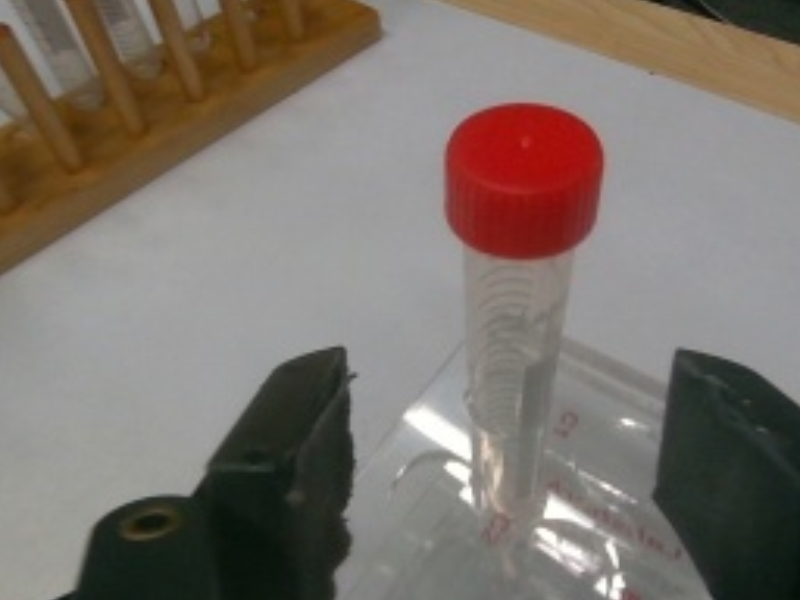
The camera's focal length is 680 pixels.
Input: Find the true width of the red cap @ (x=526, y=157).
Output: 1.9 centimeters
